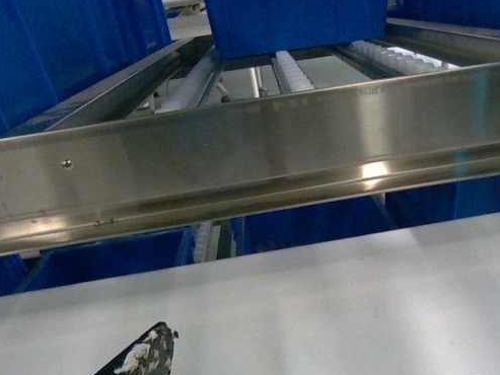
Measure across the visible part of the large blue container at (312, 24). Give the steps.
Actual size ≈ 32.3 cm
Endpoints: (211, 24), (384, 24)
Size in the image = 384 − 211 = 173 px
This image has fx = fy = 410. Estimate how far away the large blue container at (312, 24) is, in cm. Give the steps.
Distance from the camera = focal length × actual size / size in the image = 410 × 32.3 / 173 = 76.5 cm
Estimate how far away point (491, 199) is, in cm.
76.5
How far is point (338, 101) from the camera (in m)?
0.33
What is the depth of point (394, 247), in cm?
43.8
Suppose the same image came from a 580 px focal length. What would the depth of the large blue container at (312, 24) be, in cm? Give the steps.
Distance from the camera = focal length × actual size / size in the image = 580 × 32.3 / 173 = 108.3 cm
